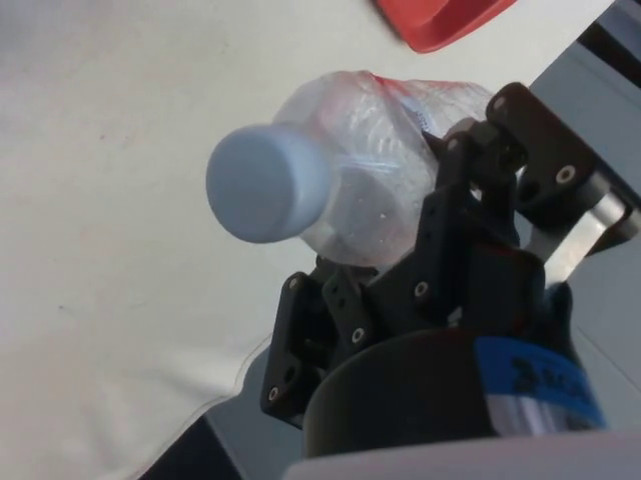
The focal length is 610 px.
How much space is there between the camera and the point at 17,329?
1.507ft

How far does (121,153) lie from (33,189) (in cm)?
5.7

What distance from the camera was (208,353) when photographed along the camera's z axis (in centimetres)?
68.4

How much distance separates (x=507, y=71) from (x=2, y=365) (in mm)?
535

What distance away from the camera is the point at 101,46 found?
0.328 metres

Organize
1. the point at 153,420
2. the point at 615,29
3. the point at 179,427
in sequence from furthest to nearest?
the point at 615,29 > the point at 179,427 > the point at 153,420

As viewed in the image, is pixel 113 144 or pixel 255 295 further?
pixel 255 295

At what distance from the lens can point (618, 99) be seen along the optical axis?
1.198 m

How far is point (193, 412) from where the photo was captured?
784 millimetres

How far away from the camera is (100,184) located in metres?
0.401

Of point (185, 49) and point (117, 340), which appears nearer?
point (185, 49)

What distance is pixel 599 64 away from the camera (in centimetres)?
122.6

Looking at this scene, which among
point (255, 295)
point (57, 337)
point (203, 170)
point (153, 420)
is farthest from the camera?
point (153, 420)

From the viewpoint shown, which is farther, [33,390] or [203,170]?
[33,390]

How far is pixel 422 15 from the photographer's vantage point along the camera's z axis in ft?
1.532

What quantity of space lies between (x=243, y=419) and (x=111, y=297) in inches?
40.41

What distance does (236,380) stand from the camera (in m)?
0.771

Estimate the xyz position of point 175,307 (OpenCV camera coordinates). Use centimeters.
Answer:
(-13.7, 5.3, 57.2)

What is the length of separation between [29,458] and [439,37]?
1.823 ft

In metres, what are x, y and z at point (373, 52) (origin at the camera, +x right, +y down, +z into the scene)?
(0.039, -0.153, 0.469)

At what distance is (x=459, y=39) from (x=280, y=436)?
1.092 meters

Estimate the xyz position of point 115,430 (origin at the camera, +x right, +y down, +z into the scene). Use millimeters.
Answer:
(-232, 202, 689)

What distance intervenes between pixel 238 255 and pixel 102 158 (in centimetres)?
20.4
